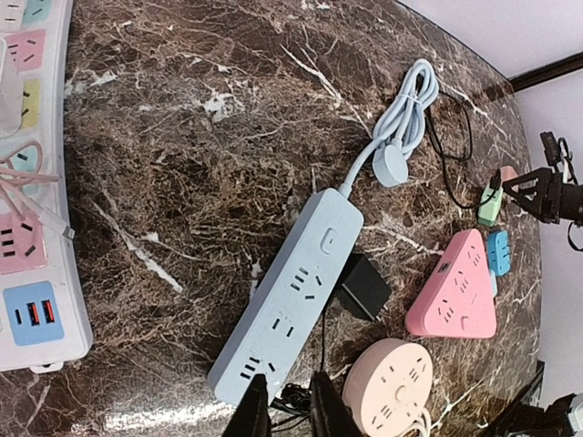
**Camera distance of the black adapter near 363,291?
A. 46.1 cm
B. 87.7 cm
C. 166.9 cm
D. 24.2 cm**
D. 24.2 cm

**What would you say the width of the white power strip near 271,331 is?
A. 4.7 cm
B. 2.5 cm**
A. 4.7 cm

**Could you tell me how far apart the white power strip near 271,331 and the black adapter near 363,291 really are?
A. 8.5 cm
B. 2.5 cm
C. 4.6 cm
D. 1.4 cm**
A. 8.5 cm

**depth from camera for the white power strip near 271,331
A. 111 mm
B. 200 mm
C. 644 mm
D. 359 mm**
B. 200 mm

